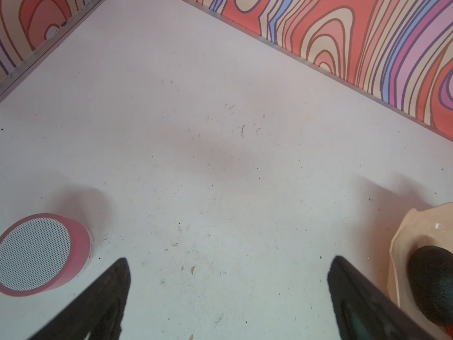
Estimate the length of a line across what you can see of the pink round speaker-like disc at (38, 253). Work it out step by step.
Actual size ~ 6.1 cm
Edges: (28, 216), (49, 289)
Size in the image = sqrt((49 - 28)**2 + (289 - 216)**2) = 76 px
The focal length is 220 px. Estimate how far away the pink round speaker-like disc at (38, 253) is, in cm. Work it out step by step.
Depth = focal length * actual size / size in the image = 220 * 6.1 / 76 = 17.7 cm
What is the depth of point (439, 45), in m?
0.391
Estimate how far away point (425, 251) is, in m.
0.307
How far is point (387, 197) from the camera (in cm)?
37.8
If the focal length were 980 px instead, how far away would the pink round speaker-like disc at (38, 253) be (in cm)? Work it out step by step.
Depth = focal length * actual size / size in the image = 980 * 6.1 / 76 = 78.7 cm
